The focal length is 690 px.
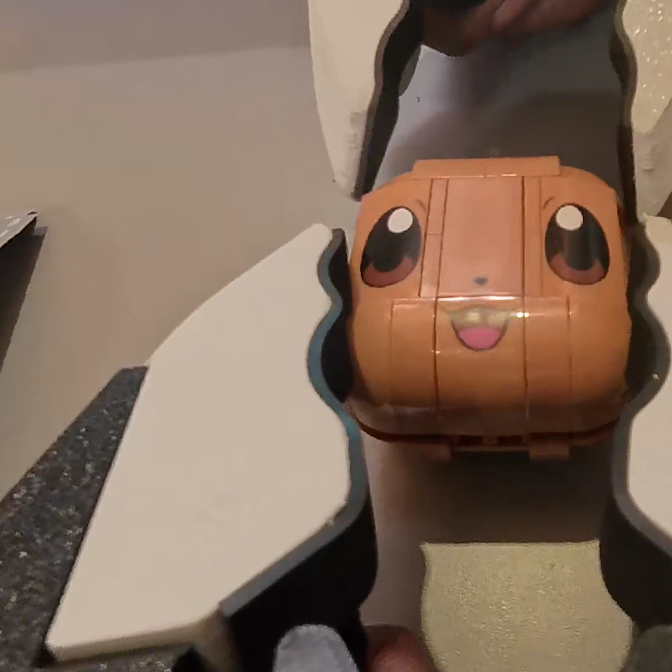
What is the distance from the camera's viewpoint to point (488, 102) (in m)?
0.229

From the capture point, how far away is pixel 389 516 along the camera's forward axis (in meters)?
0.173

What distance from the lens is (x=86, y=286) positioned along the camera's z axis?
0.234 meters

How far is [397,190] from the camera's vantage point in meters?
0.141

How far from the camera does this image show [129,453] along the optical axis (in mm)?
87

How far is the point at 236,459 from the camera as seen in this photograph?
0.274ft

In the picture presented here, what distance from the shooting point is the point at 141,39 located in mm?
291

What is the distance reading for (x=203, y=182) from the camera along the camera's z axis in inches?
9.58

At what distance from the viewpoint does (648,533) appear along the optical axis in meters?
0.066
